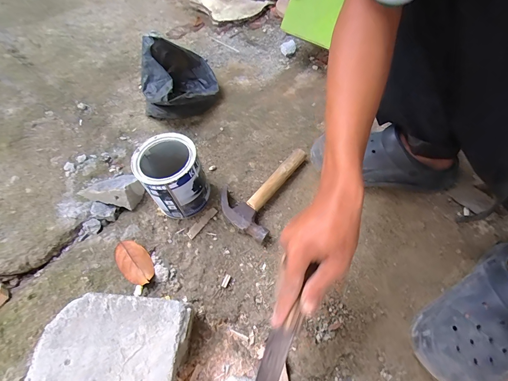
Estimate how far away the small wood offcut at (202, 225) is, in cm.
55.1
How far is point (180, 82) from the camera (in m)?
0.613
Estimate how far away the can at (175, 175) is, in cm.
53.2
